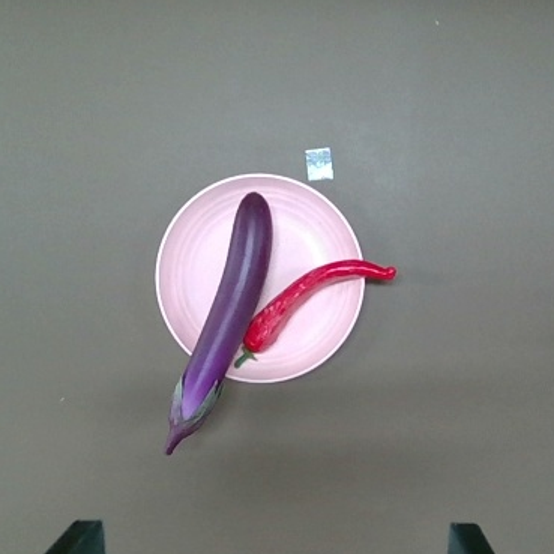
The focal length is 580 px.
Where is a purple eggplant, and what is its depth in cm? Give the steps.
Location: (198, 388)
Edge pixels: (185, 438), (266, 202)
Size in the image = √((266 - 185)² + (438 - 202)²) = 250 px
True size ≈ 22.6 cm
Depth = focal length × true size / size in the image = 580 × 22.6 / 250 = 52.4 cm
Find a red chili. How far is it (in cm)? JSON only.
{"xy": [272, 317], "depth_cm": 54.4}
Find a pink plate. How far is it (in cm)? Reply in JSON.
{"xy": [313, 233], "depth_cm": 55.8}
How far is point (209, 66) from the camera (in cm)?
54.9
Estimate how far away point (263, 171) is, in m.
0.56
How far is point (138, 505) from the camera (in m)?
0.59
